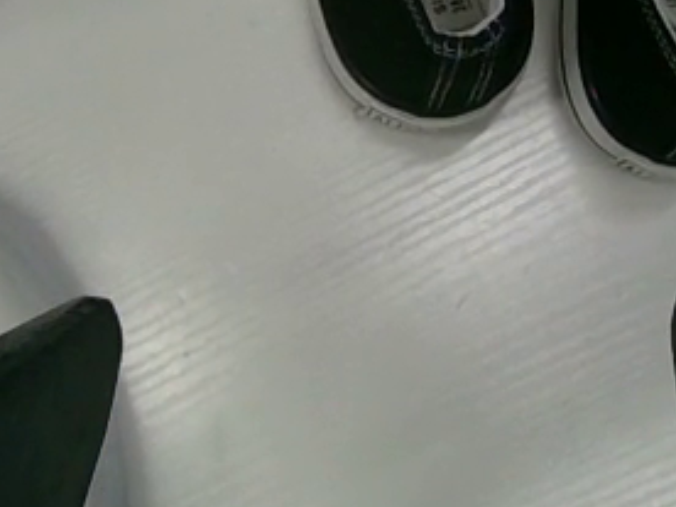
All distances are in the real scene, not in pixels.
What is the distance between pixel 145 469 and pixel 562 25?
0.182 m

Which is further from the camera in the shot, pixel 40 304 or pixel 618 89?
pixel 40 304

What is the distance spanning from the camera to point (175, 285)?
30.1cm

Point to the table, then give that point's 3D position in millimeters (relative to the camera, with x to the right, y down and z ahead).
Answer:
(400, 432), at (19, 53, 292)

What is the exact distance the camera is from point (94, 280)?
303mm

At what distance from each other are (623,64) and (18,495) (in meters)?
0.187

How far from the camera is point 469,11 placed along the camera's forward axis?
10.06 inches

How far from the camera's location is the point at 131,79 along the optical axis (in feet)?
1.012

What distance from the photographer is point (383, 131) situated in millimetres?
301

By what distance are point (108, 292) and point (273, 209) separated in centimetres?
5.6

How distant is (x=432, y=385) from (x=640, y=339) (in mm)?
65

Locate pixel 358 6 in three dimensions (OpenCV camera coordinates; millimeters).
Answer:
(6, -66, 255)

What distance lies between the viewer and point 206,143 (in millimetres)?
305

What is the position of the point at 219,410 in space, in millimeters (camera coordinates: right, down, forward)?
(-35, 46, 297)

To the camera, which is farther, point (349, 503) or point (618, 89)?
point (349, 503)

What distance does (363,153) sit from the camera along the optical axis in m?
0.301

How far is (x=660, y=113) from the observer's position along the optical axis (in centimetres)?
24.2
